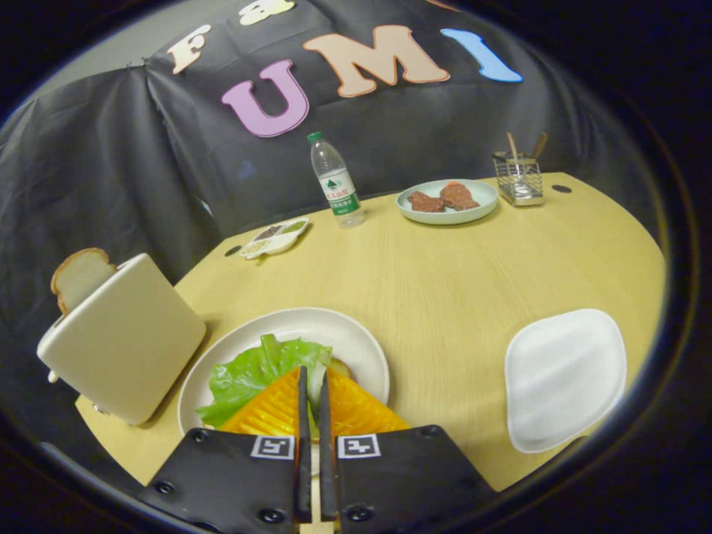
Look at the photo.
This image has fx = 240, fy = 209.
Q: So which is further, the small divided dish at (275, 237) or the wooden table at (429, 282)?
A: The small divided dish, it's more distant.
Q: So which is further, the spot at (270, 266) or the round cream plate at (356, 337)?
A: The spot at (270, 266), it's more distant.
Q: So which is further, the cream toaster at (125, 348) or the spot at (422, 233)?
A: The spot at (422, 233), it's more distant.
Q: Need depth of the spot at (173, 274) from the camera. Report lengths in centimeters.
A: Somewhere near 70.7 centimeters.
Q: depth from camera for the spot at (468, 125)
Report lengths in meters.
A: The depth is 0.559 meters.
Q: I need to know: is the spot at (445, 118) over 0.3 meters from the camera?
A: Yes
